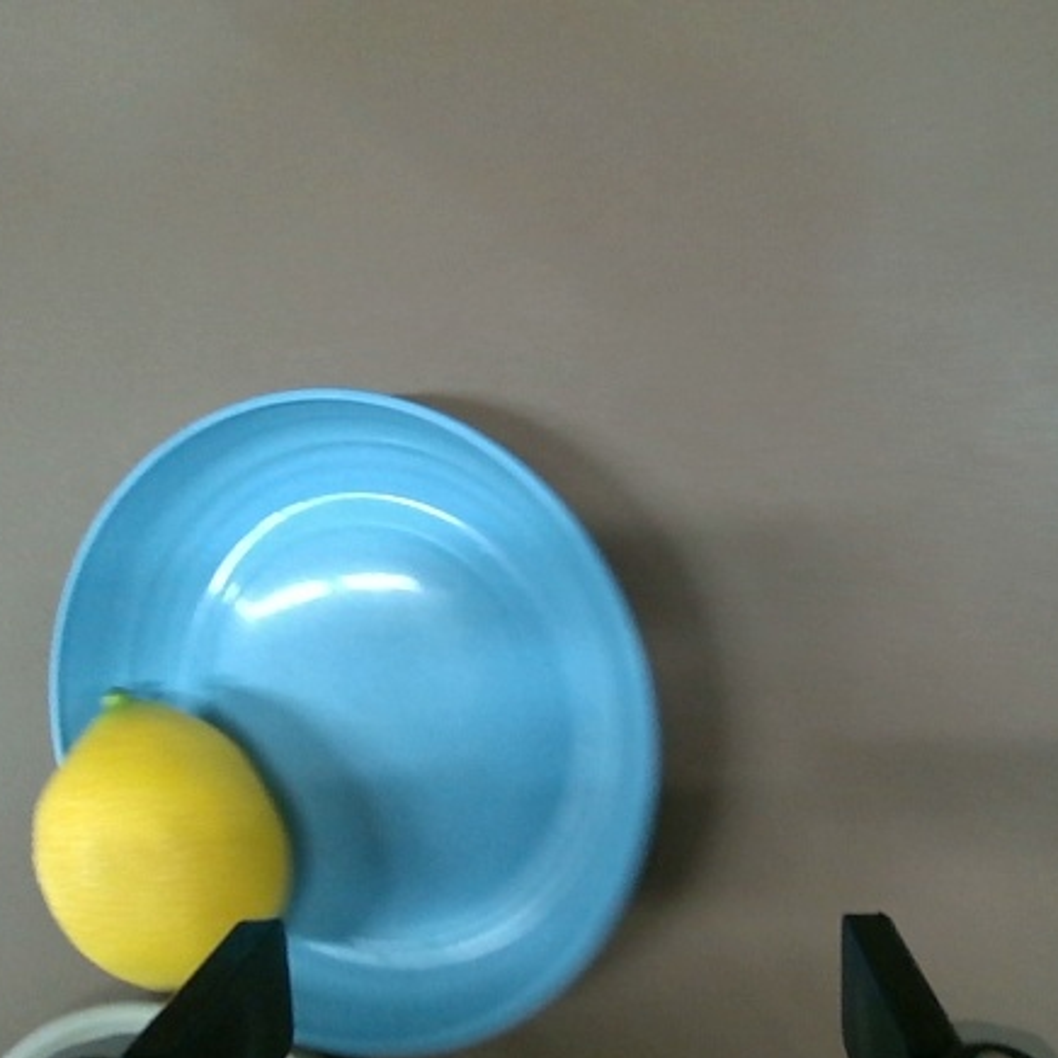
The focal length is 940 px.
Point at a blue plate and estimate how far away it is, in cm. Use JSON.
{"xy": [328, 571], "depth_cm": 28.1}
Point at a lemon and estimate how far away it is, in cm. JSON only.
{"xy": [156, 831], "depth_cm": 25.9}
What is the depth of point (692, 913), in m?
0.272
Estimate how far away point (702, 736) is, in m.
0.266
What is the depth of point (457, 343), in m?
0.272
